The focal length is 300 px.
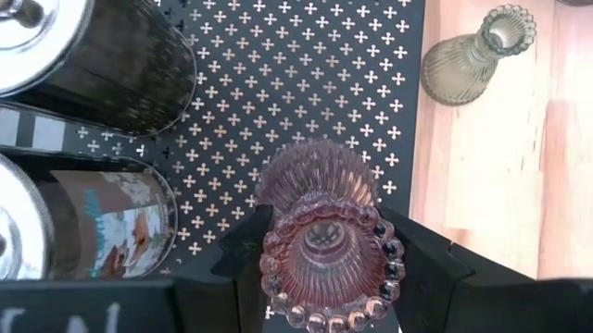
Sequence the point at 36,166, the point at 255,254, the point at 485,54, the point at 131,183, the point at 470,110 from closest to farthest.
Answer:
the point at 255,254, the point at 36,166, the point at 131,183, the point at 485,54, the point at 470,110

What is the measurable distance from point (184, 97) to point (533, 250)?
349 mm

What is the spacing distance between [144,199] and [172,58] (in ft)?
0.244

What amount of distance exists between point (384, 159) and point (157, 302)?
0.517 feet

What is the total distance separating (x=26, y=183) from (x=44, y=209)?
0.010 meters

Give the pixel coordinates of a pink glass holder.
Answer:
(323,250)

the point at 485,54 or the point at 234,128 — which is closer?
the point at 234,128

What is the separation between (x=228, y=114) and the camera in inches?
7.16

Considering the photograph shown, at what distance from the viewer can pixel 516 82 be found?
30.6cm

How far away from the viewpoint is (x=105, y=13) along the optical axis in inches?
4.08

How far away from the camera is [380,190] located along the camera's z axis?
17.5 centimetres

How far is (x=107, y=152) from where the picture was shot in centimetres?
18.8

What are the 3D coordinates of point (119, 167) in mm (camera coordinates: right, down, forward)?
(-90, -1, 150)

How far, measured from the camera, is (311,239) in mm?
83

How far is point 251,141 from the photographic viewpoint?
0.181m

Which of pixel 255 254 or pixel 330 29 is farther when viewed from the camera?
pixel 330 29

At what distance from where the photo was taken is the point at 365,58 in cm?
17.9

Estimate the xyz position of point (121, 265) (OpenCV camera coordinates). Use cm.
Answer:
(-7.8, 4.2, 13.2)
